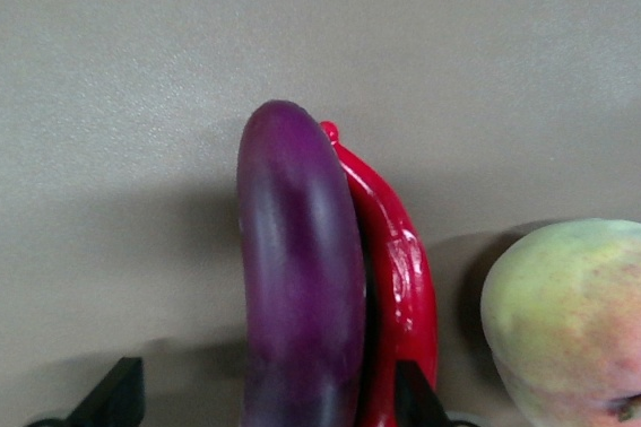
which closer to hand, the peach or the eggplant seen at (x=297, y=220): the eggplant
